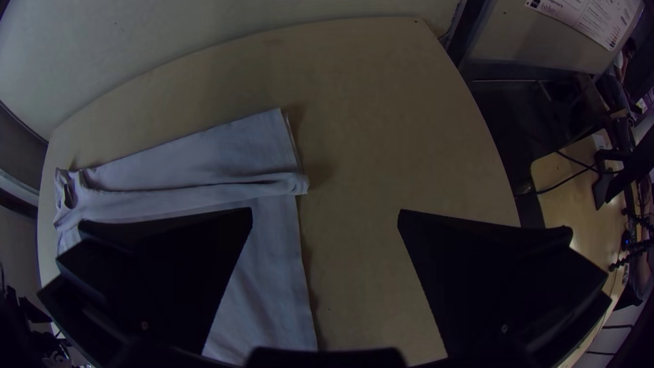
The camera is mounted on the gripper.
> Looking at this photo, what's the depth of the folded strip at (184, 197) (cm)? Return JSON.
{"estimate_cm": 27.2}
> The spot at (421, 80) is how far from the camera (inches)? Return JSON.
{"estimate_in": 13.4}
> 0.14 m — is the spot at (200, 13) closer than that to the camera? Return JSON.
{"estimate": false}
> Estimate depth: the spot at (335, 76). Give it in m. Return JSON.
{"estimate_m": 0.347}
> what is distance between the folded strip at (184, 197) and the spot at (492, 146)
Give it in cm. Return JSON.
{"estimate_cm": 45.0}
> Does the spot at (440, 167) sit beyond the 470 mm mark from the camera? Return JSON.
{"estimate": false}
